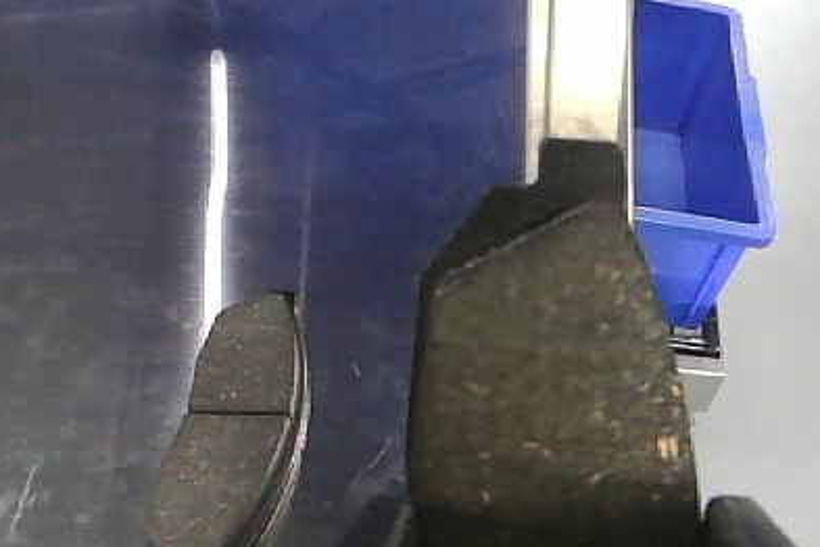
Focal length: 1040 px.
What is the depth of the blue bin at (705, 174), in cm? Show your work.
Physical size ~ 35.9 cm
Opposite edges: (705, 3), (705, 318)
Size in pixels = 318 - 3 = 315 px
Distance = focal length * physical size / size in pixels = 1040 * 35.9 / 315 = 118.5 cm
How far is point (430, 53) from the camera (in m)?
0.455
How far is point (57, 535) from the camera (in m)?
0.308
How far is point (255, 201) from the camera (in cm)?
39.6
